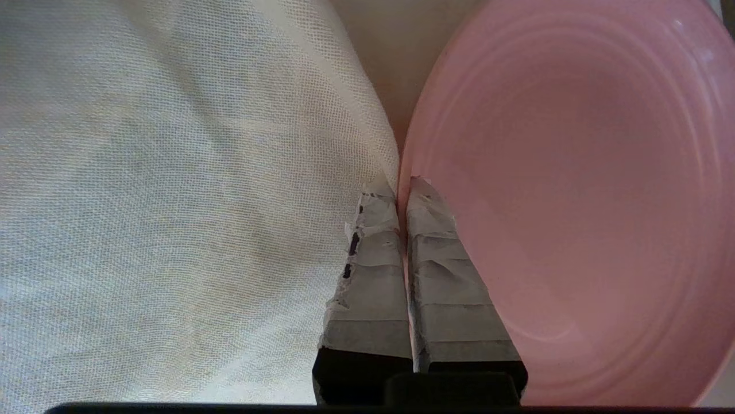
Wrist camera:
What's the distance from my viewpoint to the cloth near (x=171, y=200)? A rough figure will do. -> It's 11 centimeters away.
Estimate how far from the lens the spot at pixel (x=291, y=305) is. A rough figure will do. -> Depth: 13 centimeters.
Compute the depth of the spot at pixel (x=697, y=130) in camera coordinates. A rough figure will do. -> Roughly 19 centimeters from the viewpoint.
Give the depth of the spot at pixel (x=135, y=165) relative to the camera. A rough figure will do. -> 11 centimeters or so.
